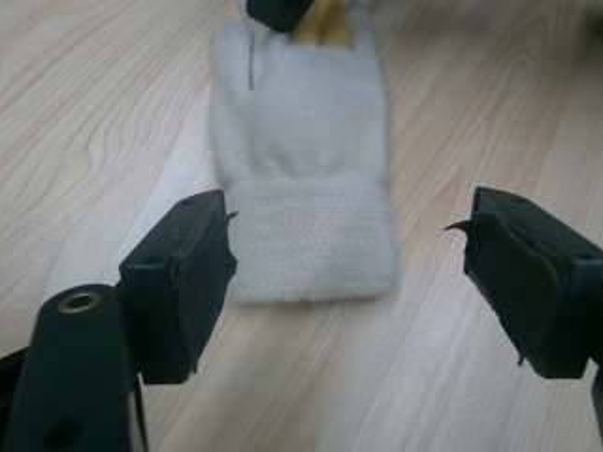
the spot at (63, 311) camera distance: 2.7 inches
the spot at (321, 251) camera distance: 6.9 inches
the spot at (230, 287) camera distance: 6.6 inches
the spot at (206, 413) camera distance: 6.3 inches
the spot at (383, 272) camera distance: 7.2 inches
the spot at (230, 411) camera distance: 6.3 inches
